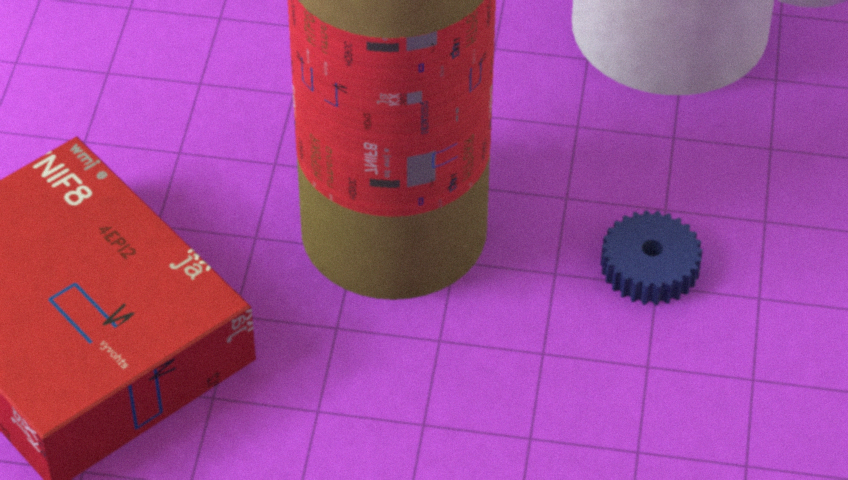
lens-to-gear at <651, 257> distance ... 0.720 m
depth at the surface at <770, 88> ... 0.780 m
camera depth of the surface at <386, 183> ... 0.678 m
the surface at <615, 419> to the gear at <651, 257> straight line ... 0.058 m
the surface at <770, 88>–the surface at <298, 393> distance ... 0.202 m
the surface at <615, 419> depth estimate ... 0.691 m
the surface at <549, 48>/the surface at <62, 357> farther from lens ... the surface at <549, 48>
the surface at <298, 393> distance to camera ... 0.697 m
